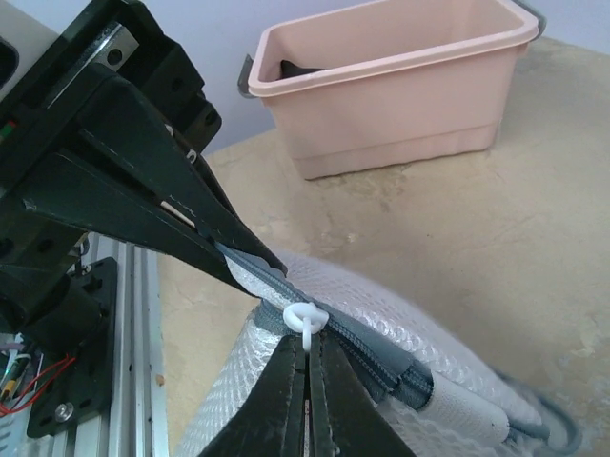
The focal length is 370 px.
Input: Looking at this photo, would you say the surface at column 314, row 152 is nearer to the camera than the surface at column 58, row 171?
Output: no
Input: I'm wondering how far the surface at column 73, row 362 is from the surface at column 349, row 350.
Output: 36.6 cm
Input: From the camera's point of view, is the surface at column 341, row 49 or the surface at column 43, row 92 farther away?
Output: the surface at column 341, row 49
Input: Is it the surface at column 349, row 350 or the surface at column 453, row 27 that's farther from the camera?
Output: the surface at column 453, row 27
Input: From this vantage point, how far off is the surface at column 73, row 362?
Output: 35.5 cm
